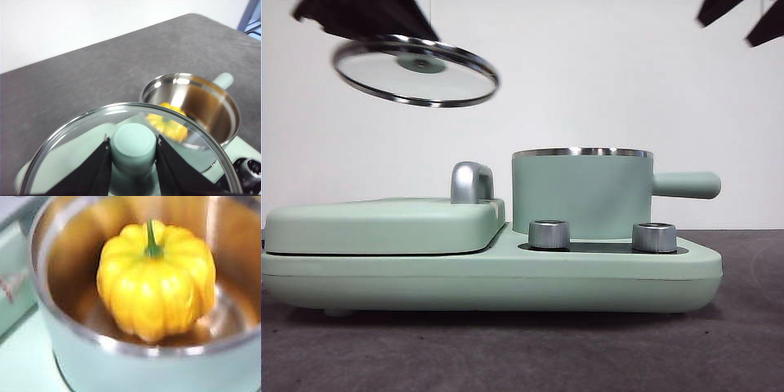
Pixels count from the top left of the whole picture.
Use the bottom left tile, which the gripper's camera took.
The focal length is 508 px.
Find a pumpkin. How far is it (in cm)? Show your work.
Position in the image: (157, 280)
Endpoints: (125, 227), (189, 328)
Span in the image = √((189 - 125)² + (328 - 227)²) = 120 px
Actual span ≈ 8.2 cm
Distance from the camera = focal length × actual span / span in the image = 508 × 8.2 / 120 = 34.7 cm
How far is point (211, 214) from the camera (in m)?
0.332
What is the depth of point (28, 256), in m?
0.275
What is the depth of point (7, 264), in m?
0.345
